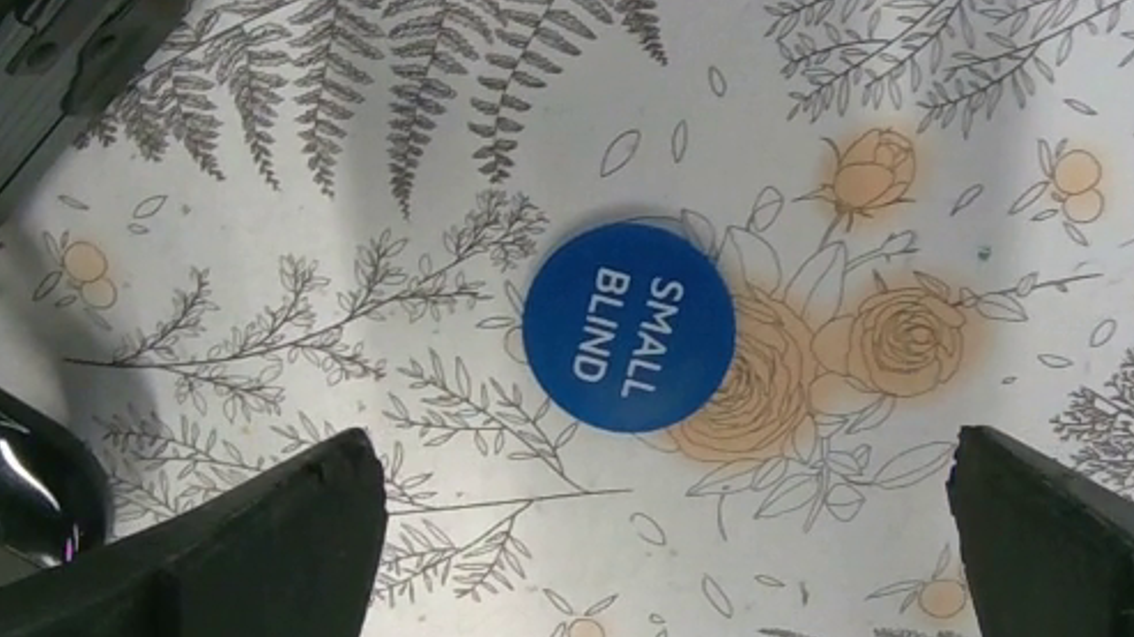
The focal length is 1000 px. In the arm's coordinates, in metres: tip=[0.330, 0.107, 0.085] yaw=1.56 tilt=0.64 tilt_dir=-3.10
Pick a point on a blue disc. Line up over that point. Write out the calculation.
Blue disc: pixel (631, 313)
Where the gripper would land: (686, 323)
Offset right in the image: about -0.013 m
Offset up in the image: about 0.002 m
Image right, in the arm's axes = (cos(yaw), sin(yaw)) = (cos(1.56), sin(1.56)) = (0.011, 1.000)
Image up, in the arm's axes = (-sin(yaw), cos(yaw)) = (-1.000, 0.011)
Move = offset right * image right + offset up * image up = -0.013 * (0.011, 1.000) + 0.002 * (-1.000, 0.011) = (-0.002, -0.013) m
New position = tip + move = (0.330, 0.107) + (-0.002, -0.013) = (0.328, 0.094) m
Length of the move = sqrt((-0.002)^2 + (-0.013)^2) = 0.013 m
Lined up to begin with (within 0.02 m)? 0.013 < 0.02, so yes
